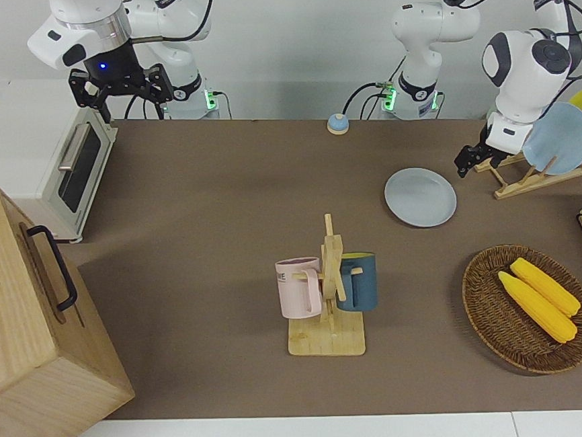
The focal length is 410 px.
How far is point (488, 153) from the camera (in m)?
0.918
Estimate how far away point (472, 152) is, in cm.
90.1
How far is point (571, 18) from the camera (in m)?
0.805
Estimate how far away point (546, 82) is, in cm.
71.9
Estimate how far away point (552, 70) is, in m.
0.707
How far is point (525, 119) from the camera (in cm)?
79.4
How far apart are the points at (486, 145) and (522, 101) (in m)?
0.145
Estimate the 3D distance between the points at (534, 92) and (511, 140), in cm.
10.1
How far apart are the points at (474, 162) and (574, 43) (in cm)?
29.3
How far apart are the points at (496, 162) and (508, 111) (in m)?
0.222
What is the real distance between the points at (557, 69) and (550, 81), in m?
0.022
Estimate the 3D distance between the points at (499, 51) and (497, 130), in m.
0.150
